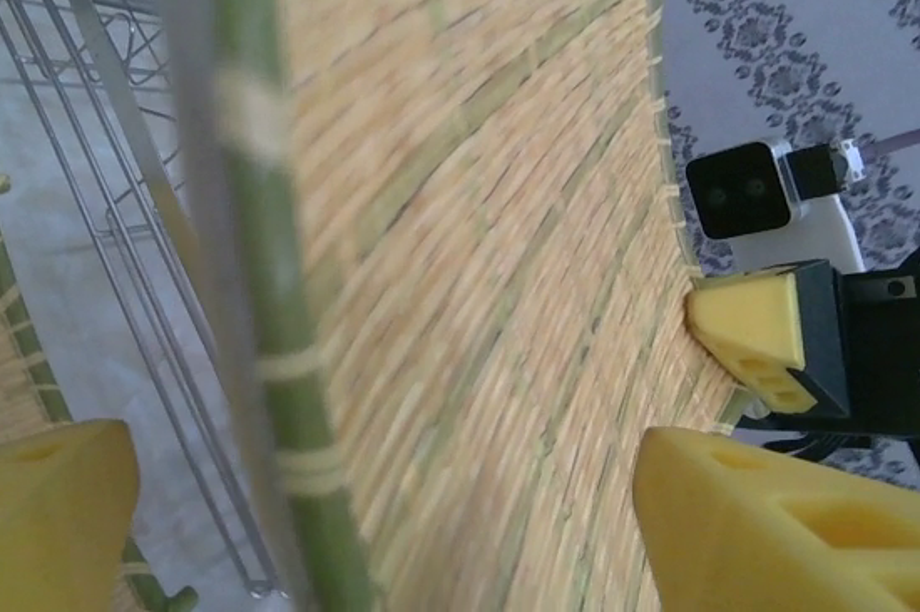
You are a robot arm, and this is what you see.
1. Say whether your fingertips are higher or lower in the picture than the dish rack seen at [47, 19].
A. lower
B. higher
A.
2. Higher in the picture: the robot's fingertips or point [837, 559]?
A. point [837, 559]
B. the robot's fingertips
B.
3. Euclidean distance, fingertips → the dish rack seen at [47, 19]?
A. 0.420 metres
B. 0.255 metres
A.
